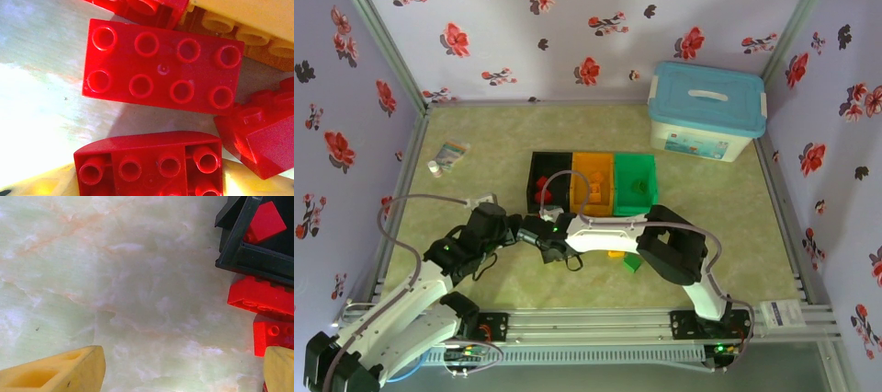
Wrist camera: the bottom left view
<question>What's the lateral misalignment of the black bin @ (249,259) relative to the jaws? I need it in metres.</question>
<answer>right: 0.056 metres</answer>
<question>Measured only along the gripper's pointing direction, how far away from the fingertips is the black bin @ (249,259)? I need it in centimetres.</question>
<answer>10.8 centimetres</answer>
